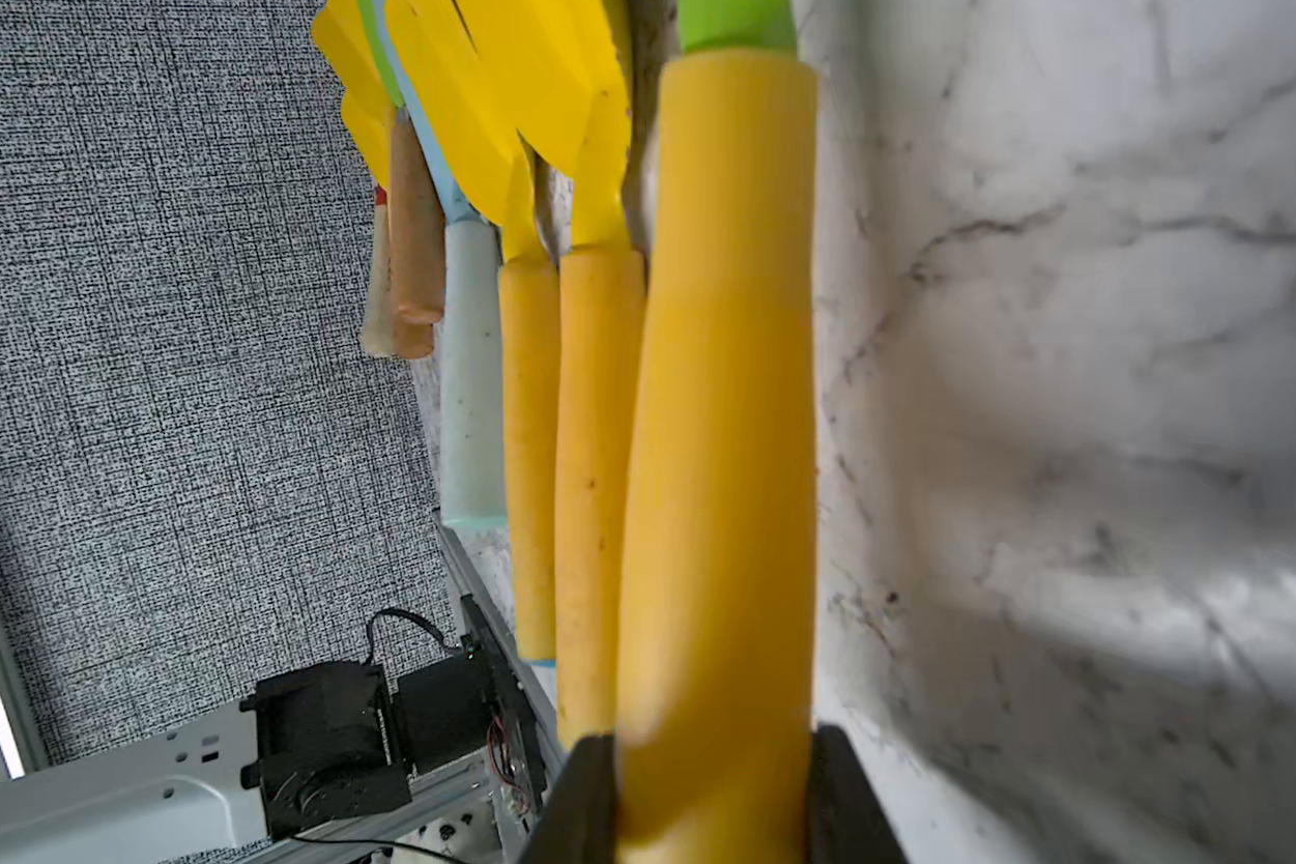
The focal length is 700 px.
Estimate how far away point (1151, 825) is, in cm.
6.9
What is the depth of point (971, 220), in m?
0.074
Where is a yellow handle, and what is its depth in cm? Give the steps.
Position in the image: (713, 726)
Opposite edges: (626, 530), (814, 536)
Size in the image = sqrt((814 - 626)^2 + (536 - 530)^2) = 188 px
True size: about 2.2 cm
Distance from the camera = focal length * true size / size in the image = 700 * 2.2 / 188 = 8.2 cm
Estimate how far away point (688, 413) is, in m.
0.079
